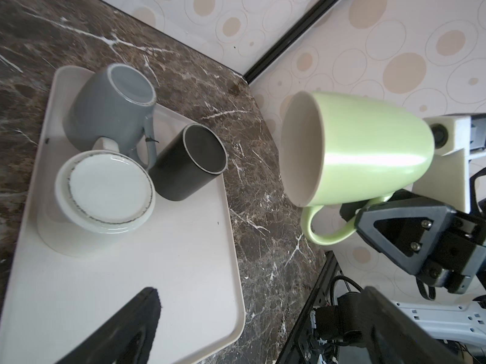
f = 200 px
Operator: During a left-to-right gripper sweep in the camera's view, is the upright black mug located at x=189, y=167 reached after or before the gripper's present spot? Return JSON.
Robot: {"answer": "before"}
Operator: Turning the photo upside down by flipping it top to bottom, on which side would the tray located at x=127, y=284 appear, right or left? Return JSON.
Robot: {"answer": "left"}
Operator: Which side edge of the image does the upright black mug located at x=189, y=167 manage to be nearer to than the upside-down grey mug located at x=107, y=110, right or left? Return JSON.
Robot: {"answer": "right"}
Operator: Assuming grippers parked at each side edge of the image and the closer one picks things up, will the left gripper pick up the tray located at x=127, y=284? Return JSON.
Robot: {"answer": "yes"}
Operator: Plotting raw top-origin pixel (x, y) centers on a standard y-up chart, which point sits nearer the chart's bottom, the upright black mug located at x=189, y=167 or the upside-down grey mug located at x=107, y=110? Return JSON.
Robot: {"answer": "the upside-down grey mug"}
